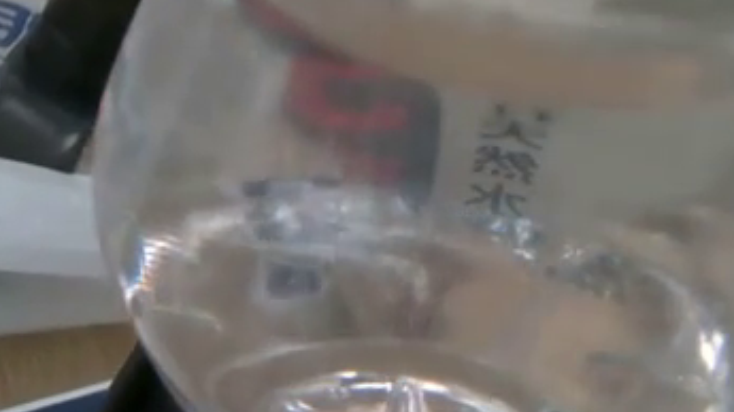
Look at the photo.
Question: How far away does the surface at column 22, row 119 sit from the point where this was shot? Tell me briefly.
Answer: It's about 248 mm away.

Question: What's the straight distance from the surface at column 22, row 119 over to the surface at column 7, row 117? Tell me briefly.
Answer: About 5 mm apart.

Question: how far away is the surface at column 52, row 202 from the camera in this shot
Tell me briefly.
Answer: Looks like 235 mm.

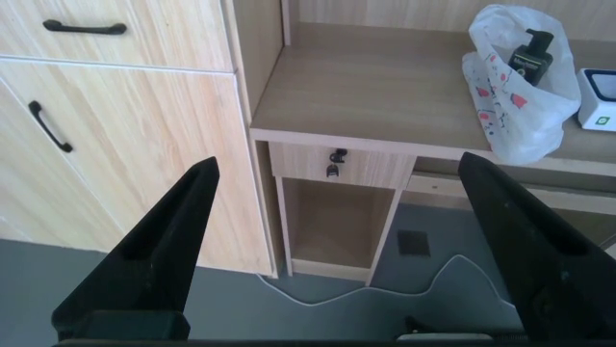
Question: How far away does the surface at column 104, row 167 sit from the point where this was shot? Tell me briefly.
Answer: It's about 666 mm away.

Question: What's the straight distance from the bag at pixel column 520, row 82 over to the surface at column 132, row 185? Tell me briefly.
Answer: About 747 mm apart.

Question: how far away is the surface at column 442, row 170 from the camera in this shot
Tell me briefly.
Answer: Looks like 598 mm.

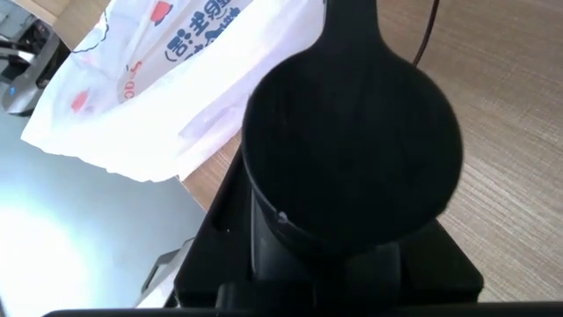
Question: How far away does the surface at column 535, row 247 sit from the point where this was shot? Tell me briefly.
Answer: It's about 218 mm away.

Question: What's the straight distance from the surface at column 499, row 265 over to the surface at column 537, row 277? Tell me briefly.
Answer: About 24 mm apart.

Question: how far away is the surface at column 535, row 253 from the camera in this shot
Tell me briefly.
Answer: Looks like 218 mm.

